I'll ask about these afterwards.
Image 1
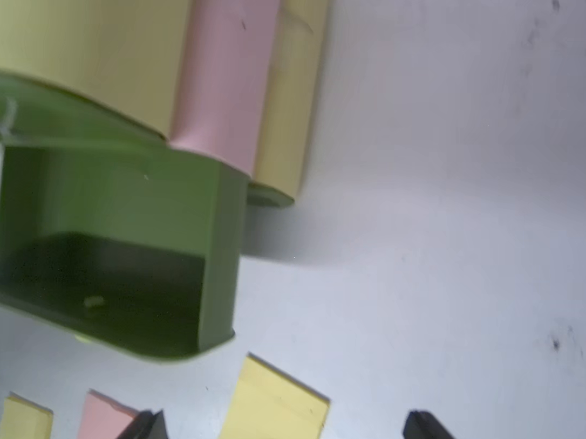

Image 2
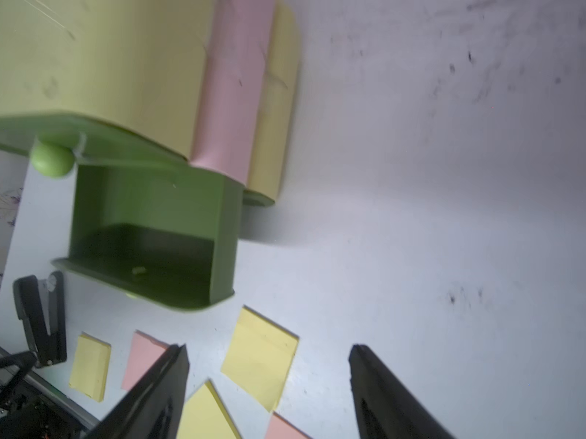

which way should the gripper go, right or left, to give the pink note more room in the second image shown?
right
